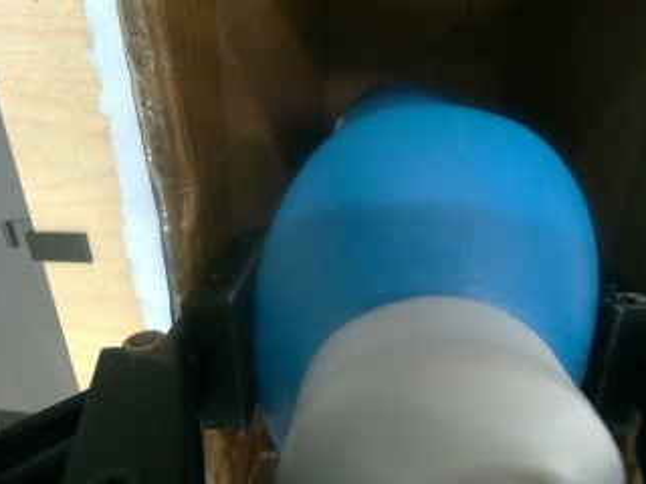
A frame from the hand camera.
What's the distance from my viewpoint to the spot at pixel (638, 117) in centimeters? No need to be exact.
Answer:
9 cm
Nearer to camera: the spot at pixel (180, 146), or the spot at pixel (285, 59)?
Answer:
the spot at pixel (180, 146)
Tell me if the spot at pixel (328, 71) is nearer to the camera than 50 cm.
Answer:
yes
